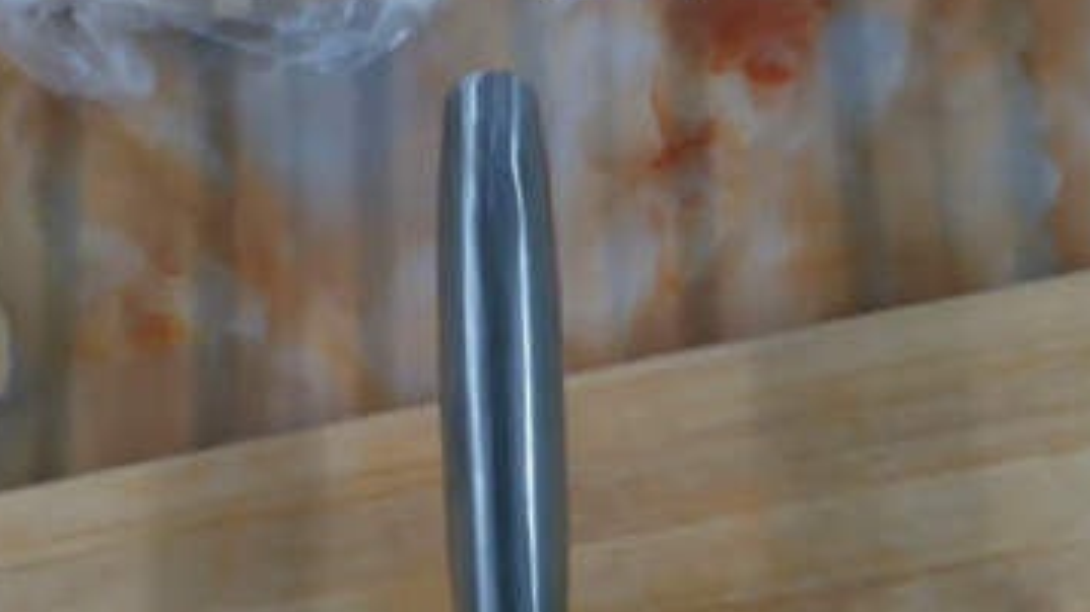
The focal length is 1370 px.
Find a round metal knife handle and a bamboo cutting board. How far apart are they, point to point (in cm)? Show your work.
Round metal knife handle: at (497, 226), depth ≈ 16.3 cm
Bamboo cutting board: at (945, 510), depth ≈ 30.5 cm
Gap across the image ≈ 10.9 cm
Depth gap = 30.5 − 16.3 = 14.2 cm
Straight-line distance = √(gap across the image² + depth gap²) = √(10.9² + 14.2²) = 17.9 cm
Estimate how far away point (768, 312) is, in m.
0.33
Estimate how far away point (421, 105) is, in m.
0.35
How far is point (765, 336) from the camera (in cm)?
31.6
